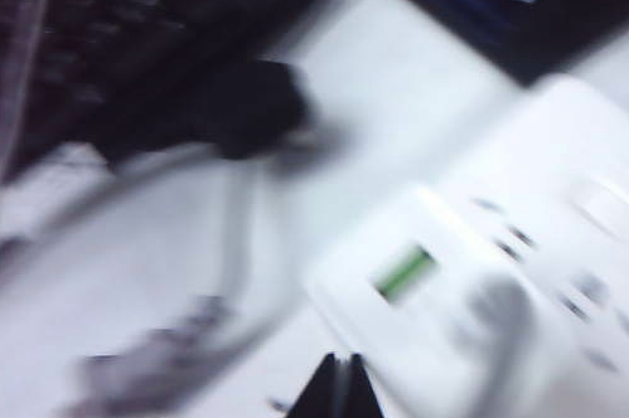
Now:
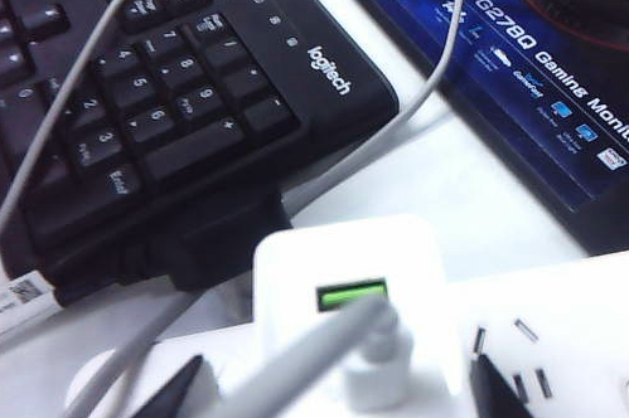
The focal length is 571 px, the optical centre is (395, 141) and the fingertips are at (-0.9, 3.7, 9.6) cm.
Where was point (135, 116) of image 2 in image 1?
[88, 33]
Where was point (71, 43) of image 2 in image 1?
out of view
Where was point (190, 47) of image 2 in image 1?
out of view
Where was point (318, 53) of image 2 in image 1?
out of view
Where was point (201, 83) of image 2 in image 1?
out of view
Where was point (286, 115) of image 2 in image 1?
[232, 8]
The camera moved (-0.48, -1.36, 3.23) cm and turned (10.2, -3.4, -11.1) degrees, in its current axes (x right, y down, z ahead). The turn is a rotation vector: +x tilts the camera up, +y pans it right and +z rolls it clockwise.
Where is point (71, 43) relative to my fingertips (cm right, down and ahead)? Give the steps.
Same point in image 1: out of view, so can't triangulate
Estimated depth ≈ 24.5 cm
Right of the camera = (x − centre x) × depth ÷ focal length = (71 − 395) × 24.5 ÷ 571 = -13.9 cm
Down from the camera = (y − centre y) × depth ÷ focal length = (43 − 141) × 24.5 ÷ 571 = -4.2 cm
Offset = (right, down, depth) − fingertips = (-13.9, -4.2, 24.5) − (-0.9, 3.7, 9.6) = (-13.0, -7.9, 14.9) cm
Would the fingertips close on that exact spot? no
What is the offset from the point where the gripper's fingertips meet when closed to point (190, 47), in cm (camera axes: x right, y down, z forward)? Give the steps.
Same point in image 1: out of view, so can't triangulate
Estimated depth ≈ 24.2 cm
Right of the camera = (x − centre x) × depth ÷ focal length = (190 − 395) × 24.2 ÷ 571 = -8.7 cm
Down from the camera = (y − centre y) × depth ÷ focal length = (47 − 141) × 24.2 ÷ 571 = -4.0 cm
Offset = (right, down, depth) − fingertips = (-8.7, -4.0, 24.2) − (-0.9, 3.7, 9.6) = (-7.8, -7.7, 14.6) cm
Would the fingertips close on that exact spot? no
